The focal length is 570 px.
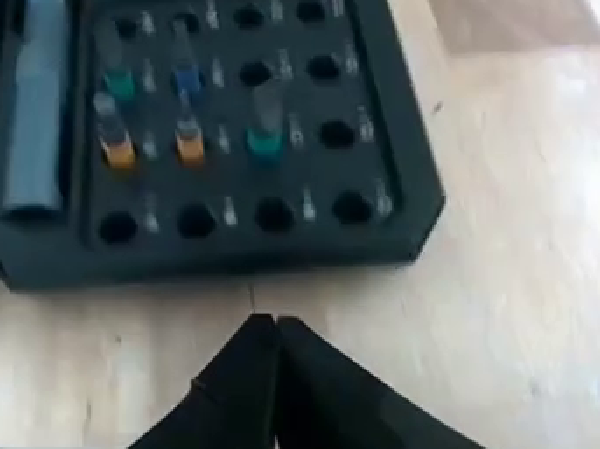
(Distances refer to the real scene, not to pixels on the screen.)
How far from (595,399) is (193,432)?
9.7 centimetres

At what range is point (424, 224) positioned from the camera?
0.12 m

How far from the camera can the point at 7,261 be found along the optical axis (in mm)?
103

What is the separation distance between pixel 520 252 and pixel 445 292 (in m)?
0.02

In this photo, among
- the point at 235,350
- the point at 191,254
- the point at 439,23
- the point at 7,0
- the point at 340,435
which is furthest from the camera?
the point at 439,23

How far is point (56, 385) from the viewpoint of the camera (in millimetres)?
108

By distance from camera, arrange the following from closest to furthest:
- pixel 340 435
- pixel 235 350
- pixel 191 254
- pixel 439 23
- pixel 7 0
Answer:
pixel 340 435 → pixel 235 350 → pixel 191 254 → pixel 7 0 → pixel 439 23

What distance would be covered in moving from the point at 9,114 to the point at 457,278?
0.349 ft

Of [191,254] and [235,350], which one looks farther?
[191,254]

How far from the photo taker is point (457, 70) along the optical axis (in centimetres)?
16.5

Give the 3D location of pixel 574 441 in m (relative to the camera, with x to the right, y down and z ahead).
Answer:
(0.053, 0.043, 0.120)

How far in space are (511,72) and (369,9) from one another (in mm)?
49

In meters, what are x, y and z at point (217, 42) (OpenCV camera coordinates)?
(-0.020, -0.043, 0.133)

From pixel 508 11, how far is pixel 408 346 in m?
0.11

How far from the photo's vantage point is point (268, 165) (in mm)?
119

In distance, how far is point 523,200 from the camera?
14.7cm

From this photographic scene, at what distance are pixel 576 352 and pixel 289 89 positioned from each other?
0.08m

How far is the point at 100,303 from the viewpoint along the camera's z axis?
11.6cm

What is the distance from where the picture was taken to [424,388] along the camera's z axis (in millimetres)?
120

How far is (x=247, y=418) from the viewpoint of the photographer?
64mm

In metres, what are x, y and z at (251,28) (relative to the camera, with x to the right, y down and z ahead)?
(-0.012, -0.046, 0.136)

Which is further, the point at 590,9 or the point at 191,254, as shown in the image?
the point at 590,9

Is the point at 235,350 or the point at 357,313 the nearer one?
the point at 235,350
